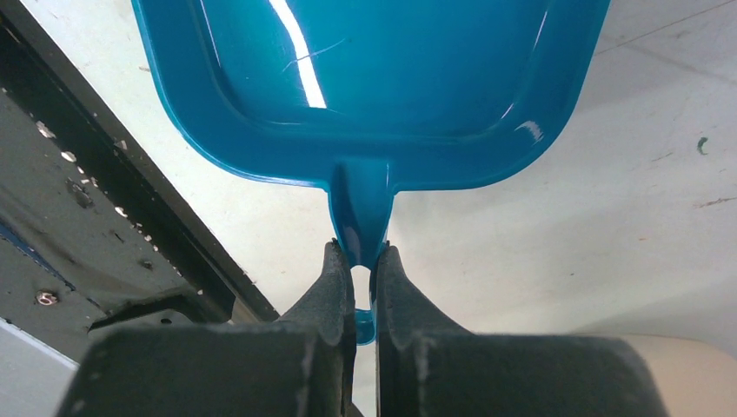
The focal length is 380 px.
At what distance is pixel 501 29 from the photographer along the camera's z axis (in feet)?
0.437

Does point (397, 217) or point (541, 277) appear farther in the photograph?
point (541, 277)

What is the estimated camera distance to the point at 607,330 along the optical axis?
0.925 ft

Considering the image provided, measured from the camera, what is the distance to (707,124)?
0.176 m

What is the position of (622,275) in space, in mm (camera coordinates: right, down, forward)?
(164, 44, 243)

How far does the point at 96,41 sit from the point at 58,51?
1.8cm

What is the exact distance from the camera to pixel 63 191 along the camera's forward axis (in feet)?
0.579

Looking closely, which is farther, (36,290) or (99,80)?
(36,290)

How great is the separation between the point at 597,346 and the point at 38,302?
0.932 feet

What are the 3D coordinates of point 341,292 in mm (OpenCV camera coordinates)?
(-8, 21, 96)

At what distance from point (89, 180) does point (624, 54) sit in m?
0.242

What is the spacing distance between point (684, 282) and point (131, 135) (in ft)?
1.117

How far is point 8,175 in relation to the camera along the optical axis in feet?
0.555

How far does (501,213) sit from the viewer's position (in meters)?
0.204

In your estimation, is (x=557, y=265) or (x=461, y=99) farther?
(x=557, y=265)

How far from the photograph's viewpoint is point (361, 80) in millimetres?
138

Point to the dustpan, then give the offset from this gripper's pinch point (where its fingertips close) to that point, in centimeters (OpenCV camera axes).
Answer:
[374,78], offset (0.3, -6.5, -1.2)

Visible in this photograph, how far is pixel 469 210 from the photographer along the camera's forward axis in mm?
201
